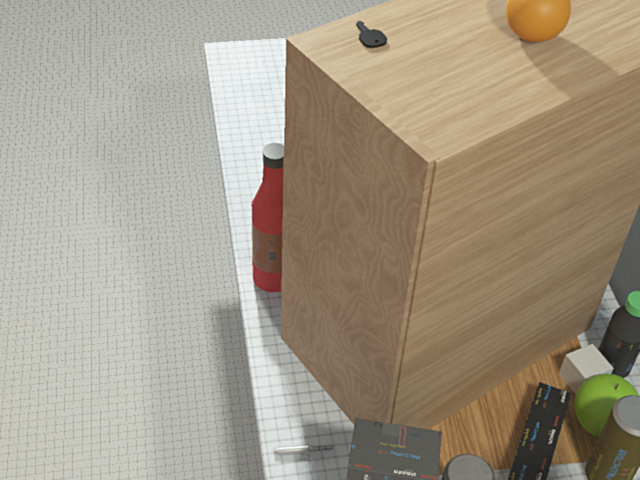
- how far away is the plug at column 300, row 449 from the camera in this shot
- about 112 cm
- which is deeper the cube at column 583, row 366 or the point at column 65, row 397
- the point at column 65, row 397
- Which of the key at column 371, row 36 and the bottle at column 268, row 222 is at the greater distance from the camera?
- the bottle
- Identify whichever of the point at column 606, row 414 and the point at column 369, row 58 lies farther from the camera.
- the point at column 606, row 414
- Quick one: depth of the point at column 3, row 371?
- about 208 cm
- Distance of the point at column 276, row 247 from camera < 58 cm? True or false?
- false
